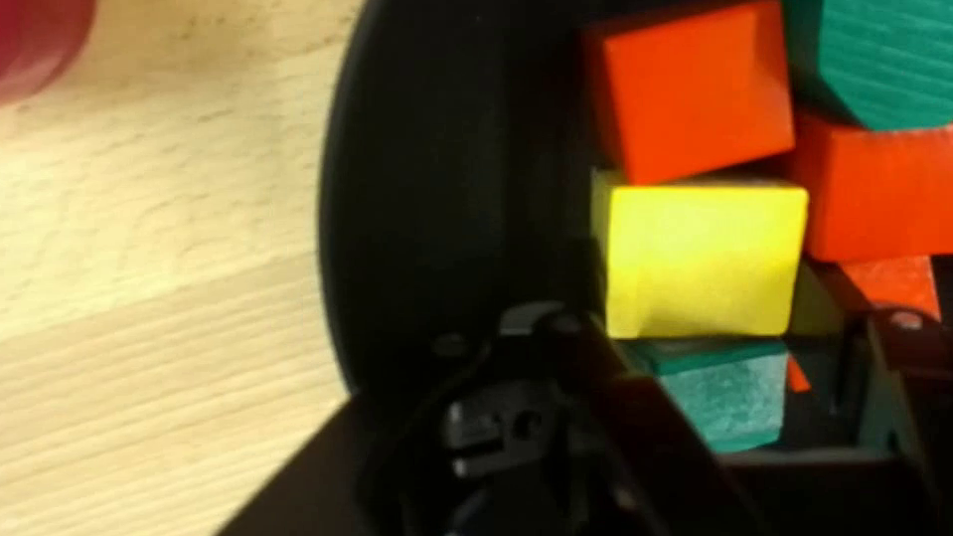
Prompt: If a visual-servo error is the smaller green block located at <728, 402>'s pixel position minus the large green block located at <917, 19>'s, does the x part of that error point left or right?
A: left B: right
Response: A: left

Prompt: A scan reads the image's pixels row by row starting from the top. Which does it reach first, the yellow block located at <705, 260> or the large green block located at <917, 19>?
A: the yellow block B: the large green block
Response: B: the large green block

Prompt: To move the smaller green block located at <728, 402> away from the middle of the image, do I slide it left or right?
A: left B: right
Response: B: right

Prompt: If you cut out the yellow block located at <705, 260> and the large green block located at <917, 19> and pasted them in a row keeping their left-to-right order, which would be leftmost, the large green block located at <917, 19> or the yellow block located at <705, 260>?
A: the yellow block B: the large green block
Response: A: the yellow block

